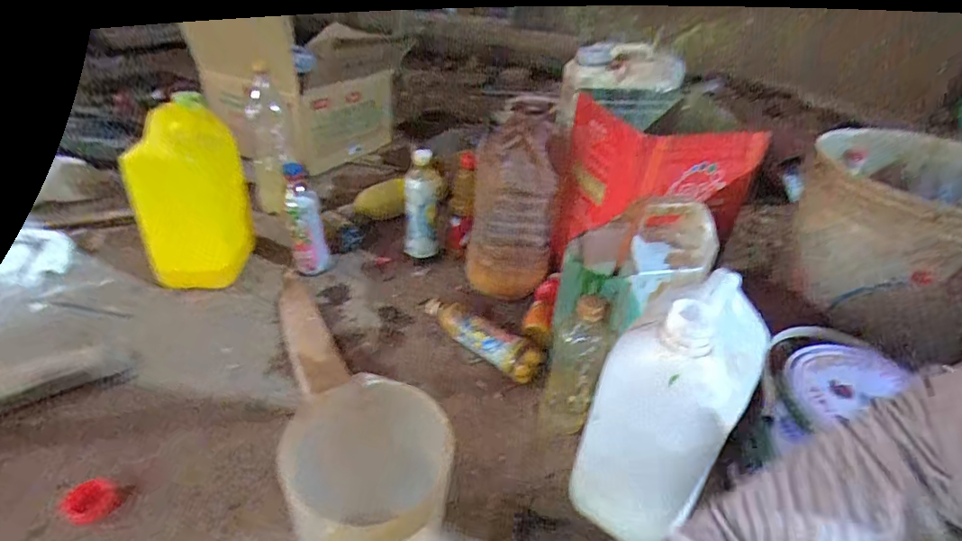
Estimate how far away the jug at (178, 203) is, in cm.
86.3
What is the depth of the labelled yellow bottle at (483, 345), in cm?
79.5
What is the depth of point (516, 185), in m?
0.812
